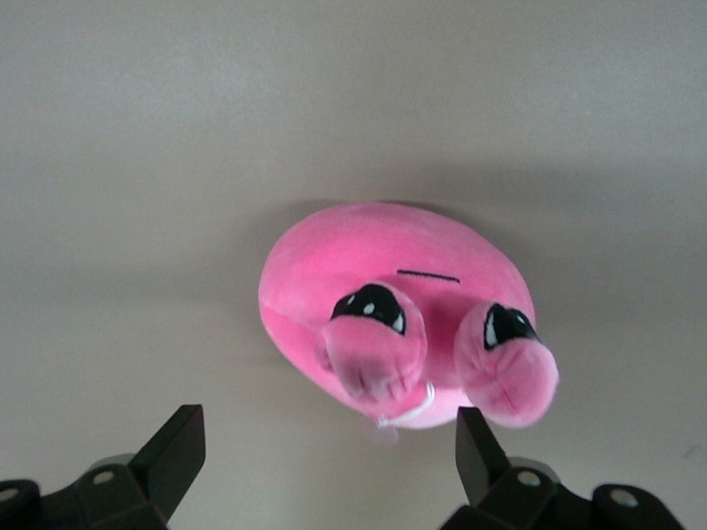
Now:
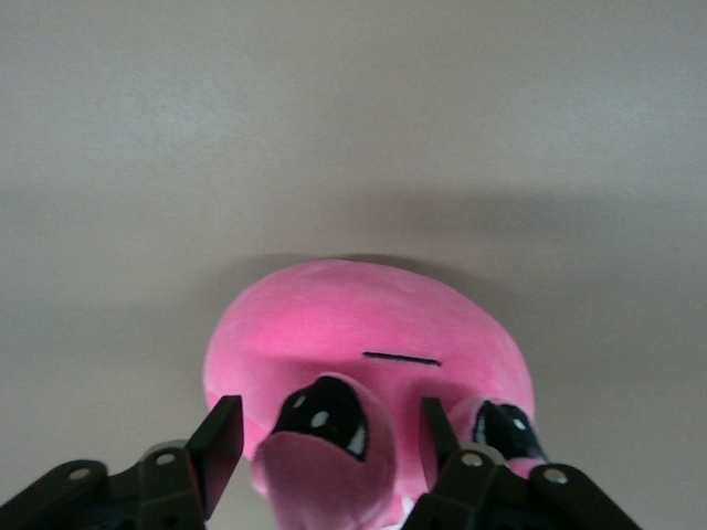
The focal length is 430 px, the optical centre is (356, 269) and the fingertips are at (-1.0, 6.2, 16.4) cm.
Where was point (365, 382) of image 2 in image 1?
[400, 289]
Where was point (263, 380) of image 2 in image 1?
[315, 292]
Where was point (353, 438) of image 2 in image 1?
[396, 320]
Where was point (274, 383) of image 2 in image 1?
[324, 294]
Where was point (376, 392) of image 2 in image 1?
[409, 297]
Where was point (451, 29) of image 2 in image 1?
out of view
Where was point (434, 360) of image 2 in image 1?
[454, 277]
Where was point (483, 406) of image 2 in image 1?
[493, 306]
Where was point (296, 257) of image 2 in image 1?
[333, 203]
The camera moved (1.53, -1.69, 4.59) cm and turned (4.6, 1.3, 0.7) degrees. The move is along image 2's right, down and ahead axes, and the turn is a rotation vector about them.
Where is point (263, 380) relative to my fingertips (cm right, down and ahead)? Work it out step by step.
In image 1: (315, 292)
Lens distortion: small
Without the rotation = (315, 292) rotated by (-4.6, -1.3, -0.7) degrees = (305, 328)
Parallax in y = 328 - 380 = -52 px
Pixels from centre = 328 - 269 = 59 px
Depth = (focal length * move down - pixels from centre * move ahead) / parallax = (430 * (-1.69) - 59 * 4.59) / (-52) = (-726.7 - 270.81) / (-52) = -997.51 / (-52) = 19.2 cm
Right of the camera = (x - centre x) * depth / focal length = (263 - 356) * 19.2 / 430 = -4.2 cm
Down from the camera = (y - centre y) * depth / focal length = (380 - 269) * 19.2 / 430 = 5.0 cm
From the fingertips = (right, down, depth) - fingertips = (-4.2, 5.0, 19.2) - (-1.0, 6.2, 16.4) = (-3.2, -1.2, 2.8) cm
Between the fingers? no
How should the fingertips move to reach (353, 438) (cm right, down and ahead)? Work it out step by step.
In image 1: (396, 320)
Lens distortion: small
Without the rotation = (396, 320) rotated by (-4.6, -1.3, -0.7) degrees = (387, 355)
Parallax in y = 355 - 438 = -83 px
Pixels from centre = 355 - 269 = 86 px
Depth = (focal length * move down - pixels from centre * move ahead) / parallax = (430 * (-1.69) - 86 * 4.59) / (-83) = (-726.7 - 394.74) / (-83) = -1121.44 / (-83) = 13.5 cm
Right of the camera = (x - centre x) * depth / focal length = (353 - 356) * 13.5 / 430 = -0.1 cm
Down from the camera = (y - centre y) * depth / focal length = (438 - 269) * 13.5 / 430 = 5.3 cm
From the fingertips = (right, down, depth) - fingertips = (-0.1, 5.3, 13.5) - (-1.0, 6.2, 16.4) = (0.9, -0.9, -2.9) cm
Between the fingers? maybe
